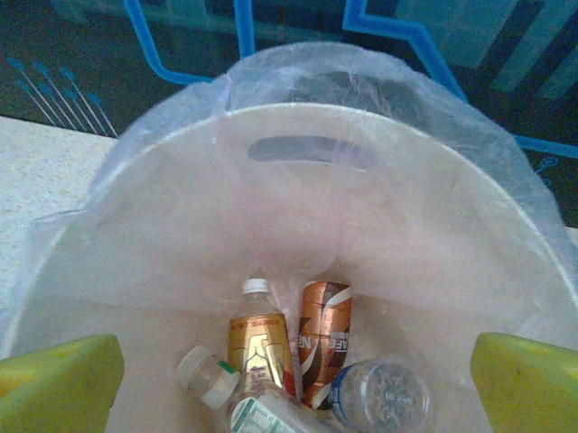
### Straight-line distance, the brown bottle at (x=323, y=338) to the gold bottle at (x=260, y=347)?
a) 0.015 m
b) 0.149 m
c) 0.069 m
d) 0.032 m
c

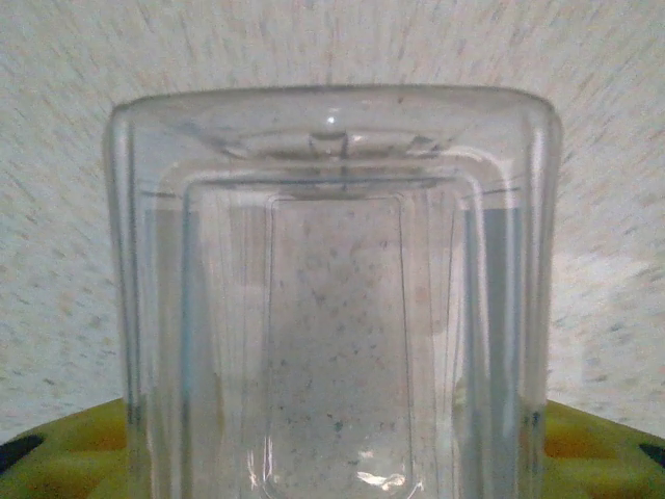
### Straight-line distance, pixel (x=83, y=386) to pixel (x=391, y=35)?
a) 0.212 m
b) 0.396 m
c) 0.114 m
a

